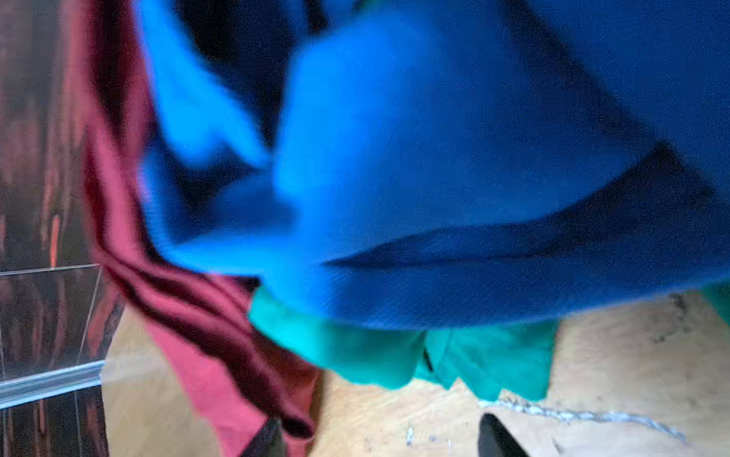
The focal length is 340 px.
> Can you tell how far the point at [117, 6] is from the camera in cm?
10.7 centimetres
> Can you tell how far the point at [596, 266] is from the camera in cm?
6.9 centimetres
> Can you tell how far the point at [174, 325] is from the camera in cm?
13.8 centimetres
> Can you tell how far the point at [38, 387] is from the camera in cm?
71.5 centimetres
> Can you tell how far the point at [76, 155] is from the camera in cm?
35.4 centimetres
